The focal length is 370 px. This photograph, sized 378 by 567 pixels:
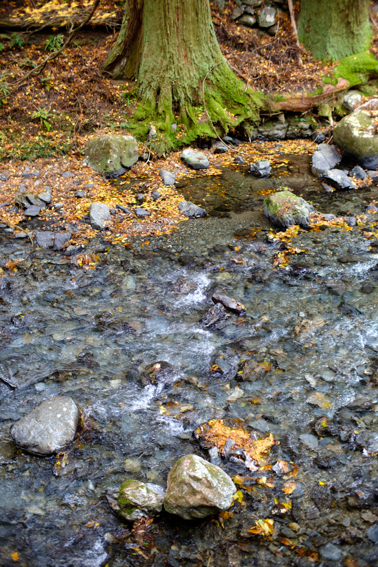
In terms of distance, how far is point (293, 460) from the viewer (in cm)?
305

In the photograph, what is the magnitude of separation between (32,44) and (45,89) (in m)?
2.15

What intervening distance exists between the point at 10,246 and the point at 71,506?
4502mm

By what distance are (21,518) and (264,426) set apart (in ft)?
6.68

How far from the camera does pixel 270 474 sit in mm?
2975

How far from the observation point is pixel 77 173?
8.26m

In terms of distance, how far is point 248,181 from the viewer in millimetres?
8398

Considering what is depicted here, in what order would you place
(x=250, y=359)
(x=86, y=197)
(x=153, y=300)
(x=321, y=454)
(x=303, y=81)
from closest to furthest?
(x=321, y=454) → (x=250, y=359) → (x=153, y=300) → (x=86, y=197) → (x=303, y=81)

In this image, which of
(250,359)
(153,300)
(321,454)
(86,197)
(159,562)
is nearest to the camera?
(159,562)

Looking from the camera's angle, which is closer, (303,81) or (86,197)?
(86,197)

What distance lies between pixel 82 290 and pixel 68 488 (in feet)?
9.24

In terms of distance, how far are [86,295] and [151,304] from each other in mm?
923

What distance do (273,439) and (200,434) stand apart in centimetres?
64

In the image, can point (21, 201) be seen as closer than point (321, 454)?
No

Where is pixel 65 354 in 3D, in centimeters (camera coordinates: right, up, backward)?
(-138, -79, -418)

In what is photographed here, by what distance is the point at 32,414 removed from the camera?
3344mm

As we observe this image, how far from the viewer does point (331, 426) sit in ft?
10.8

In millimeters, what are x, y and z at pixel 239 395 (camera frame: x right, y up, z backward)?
(497, -1107, -3686)

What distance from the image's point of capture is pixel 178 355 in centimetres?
421

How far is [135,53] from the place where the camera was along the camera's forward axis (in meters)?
9.73

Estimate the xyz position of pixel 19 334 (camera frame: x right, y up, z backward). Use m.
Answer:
(-2.01, -0.61, -4.43)

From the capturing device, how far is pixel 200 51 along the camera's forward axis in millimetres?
9469

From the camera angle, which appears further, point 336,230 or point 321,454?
point 336,230
